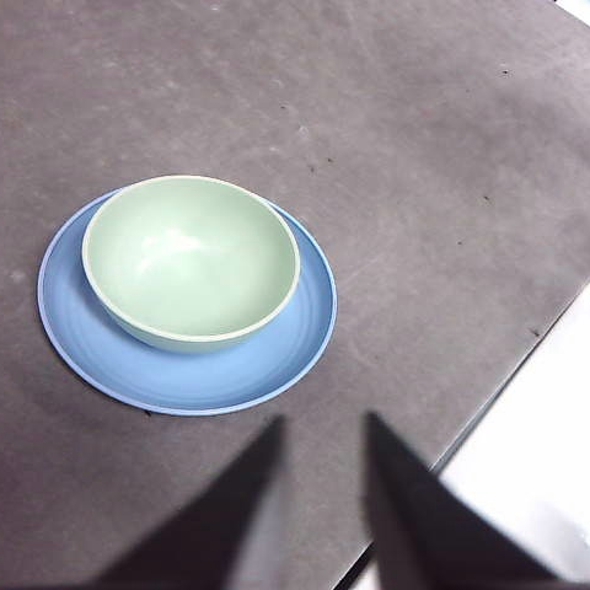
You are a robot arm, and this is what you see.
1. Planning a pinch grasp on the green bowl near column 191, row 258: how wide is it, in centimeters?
14 centimeters.
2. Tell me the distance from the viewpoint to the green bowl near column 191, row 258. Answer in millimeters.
430 millimeters.
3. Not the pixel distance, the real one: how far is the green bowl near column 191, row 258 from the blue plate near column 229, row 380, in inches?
4 inches.
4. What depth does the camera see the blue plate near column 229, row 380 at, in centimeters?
38 centimeters.
